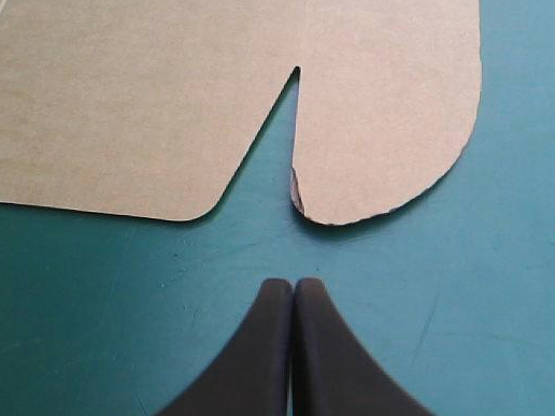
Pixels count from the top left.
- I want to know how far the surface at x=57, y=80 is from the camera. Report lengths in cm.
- 28.5 cm.
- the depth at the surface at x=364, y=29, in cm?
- 29.8 cm.
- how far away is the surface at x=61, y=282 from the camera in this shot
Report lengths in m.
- 0.244 m.
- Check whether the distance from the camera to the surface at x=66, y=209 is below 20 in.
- Yes.
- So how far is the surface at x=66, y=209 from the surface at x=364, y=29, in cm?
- 18.6 cm.
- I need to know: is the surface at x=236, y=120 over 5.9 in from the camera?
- Yes.
